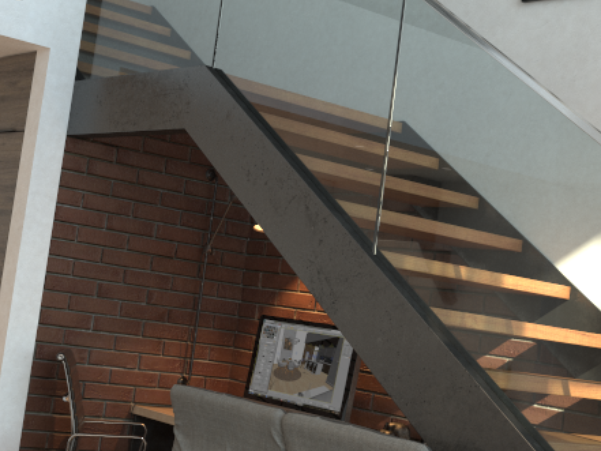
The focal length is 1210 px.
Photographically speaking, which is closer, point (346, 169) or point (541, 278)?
point (541, 278)

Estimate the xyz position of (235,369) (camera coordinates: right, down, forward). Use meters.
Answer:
(-0.35, 0.76, 6.42)

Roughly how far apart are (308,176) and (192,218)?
6.21ft

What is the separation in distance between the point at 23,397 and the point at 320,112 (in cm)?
218

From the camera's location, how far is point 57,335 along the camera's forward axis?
574 cm

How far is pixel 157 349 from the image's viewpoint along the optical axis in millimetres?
6136

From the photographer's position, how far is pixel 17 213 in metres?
5.65

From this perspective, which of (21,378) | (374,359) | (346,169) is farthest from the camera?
(21,378)

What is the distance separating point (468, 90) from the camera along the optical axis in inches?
156

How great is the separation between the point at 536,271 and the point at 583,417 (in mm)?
442

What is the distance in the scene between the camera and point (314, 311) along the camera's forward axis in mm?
6059

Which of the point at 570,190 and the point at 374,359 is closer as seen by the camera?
the point at 570,190

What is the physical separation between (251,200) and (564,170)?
4.46 ft

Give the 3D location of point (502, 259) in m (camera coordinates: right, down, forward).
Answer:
(0.60, 0.10, 3.76)

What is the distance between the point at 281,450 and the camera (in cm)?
412

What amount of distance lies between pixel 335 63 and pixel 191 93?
0.81 m

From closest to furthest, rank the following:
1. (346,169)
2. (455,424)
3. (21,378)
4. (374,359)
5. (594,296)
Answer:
1. (594,296)
2. (455,424)
3. (374,359)
4. (346,169)
5. (21,378)

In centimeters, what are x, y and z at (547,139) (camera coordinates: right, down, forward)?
(72, -26, 370)

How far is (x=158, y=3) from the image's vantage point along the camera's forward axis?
5.38 metres

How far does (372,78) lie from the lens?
4286 millimetres

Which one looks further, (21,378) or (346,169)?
(21,378)

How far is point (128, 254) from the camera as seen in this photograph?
6.00 meters

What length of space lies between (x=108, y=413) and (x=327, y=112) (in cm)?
228
